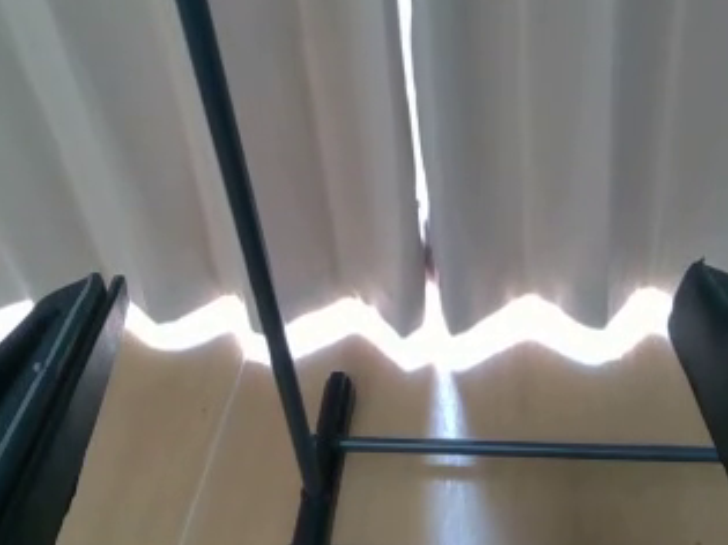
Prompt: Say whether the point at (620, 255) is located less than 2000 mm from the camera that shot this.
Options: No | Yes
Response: Yes

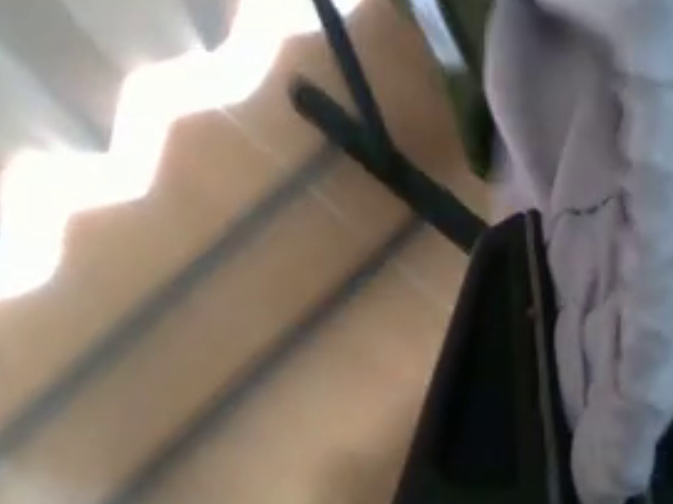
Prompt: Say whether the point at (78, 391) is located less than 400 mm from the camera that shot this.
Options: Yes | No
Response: No

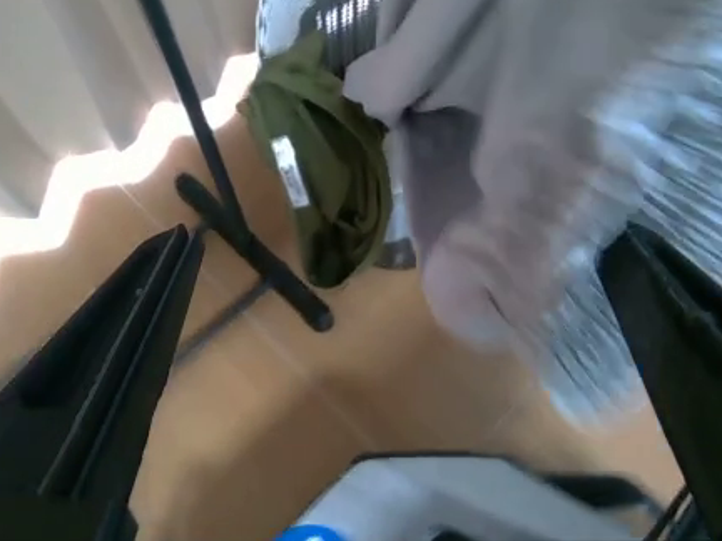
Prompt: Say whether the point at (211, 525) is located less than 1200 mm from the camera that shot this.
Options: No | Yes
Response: Yes

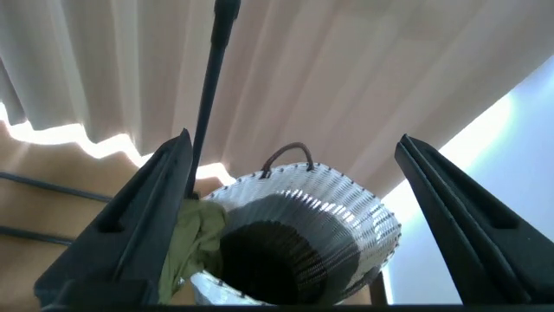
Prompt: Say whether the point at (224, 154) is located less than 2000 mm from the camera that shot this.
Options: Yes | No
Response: Yes

